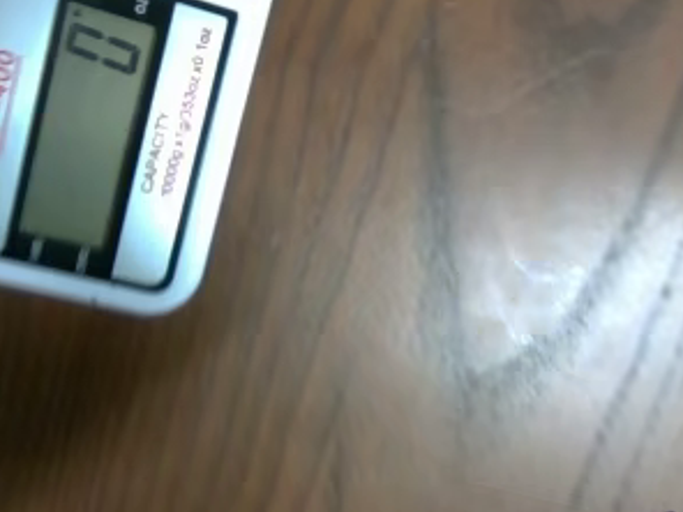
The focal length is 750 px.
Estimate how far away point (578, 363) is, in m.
0.21
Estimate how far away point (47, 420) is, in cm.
19.7
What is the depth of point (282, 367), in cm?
20.3
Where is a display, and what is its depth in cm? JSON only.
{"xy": [104, 42], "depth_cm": 16.8}
